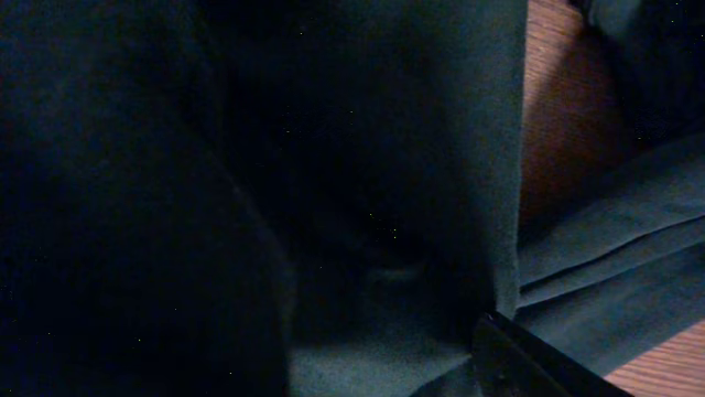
Where along the depth axis is the black garment located at x=260, y=150, counting from the camera? Give it in mm. Answer in JSON.
Answer: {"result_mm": 125}
Is the tool tip left of the black garment located at x=260, y=150? Answer in JSON.
Answer: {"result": false}
From the gripper's perspective, how far above or below its aim is the black garment located at x=260, y=150? Give it in mm. Answer in JSON. Use signs: + is up.
Answer: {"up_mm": 34}
